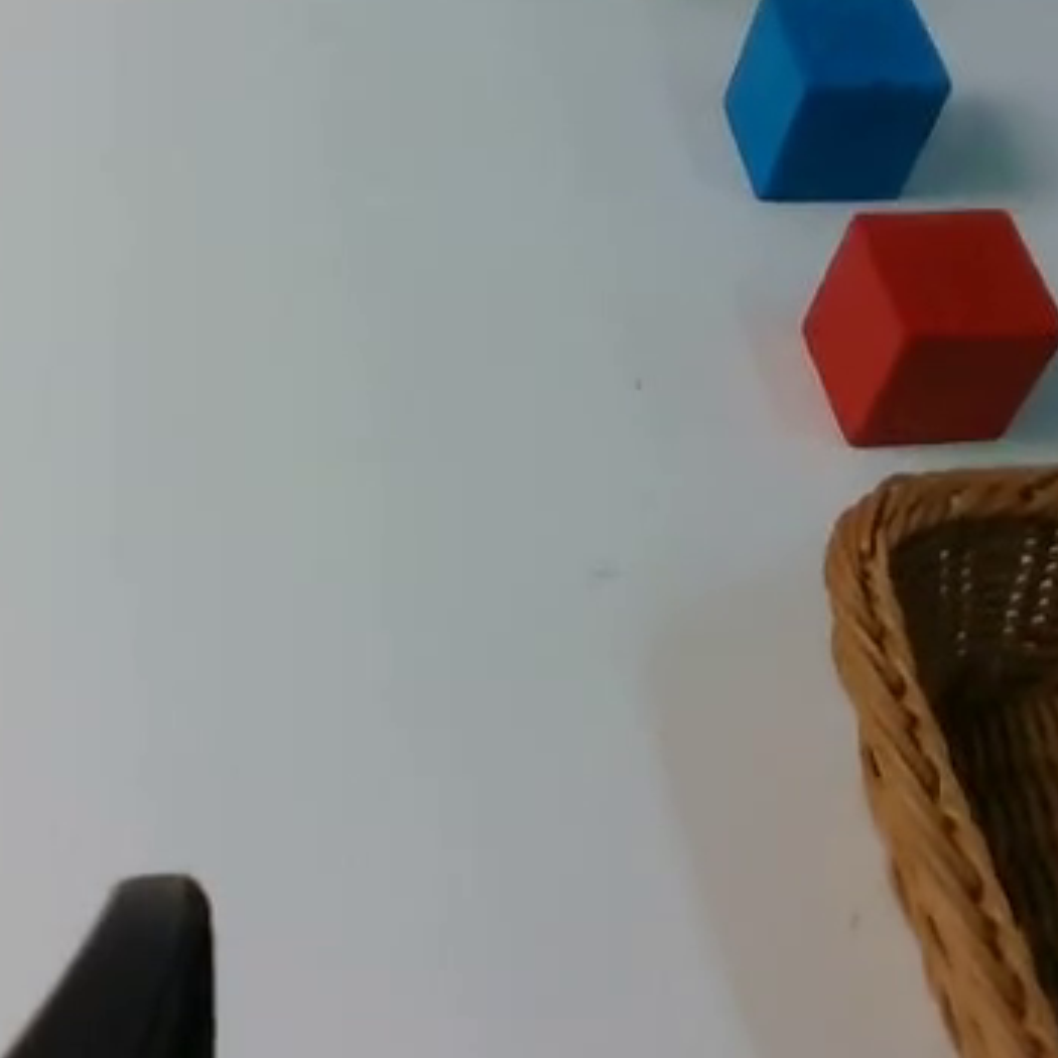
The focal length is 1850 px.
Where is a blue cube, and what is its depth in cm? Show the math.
Position in the image: (835, 86)
Edge pixels: (726, 92), (947, 92)
Size in pixels = 947 − 726 = 221 px
Real size ≈ 7.3 cm
Distance from the camera = focal length × real size ÷ size in pixels = 1850 × 7.3 ÷ 221 = 61.1 cm
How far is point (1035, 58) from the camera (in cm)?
68.7
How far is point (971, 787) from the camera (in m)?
0.482
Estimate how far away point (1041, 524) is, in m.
0.467
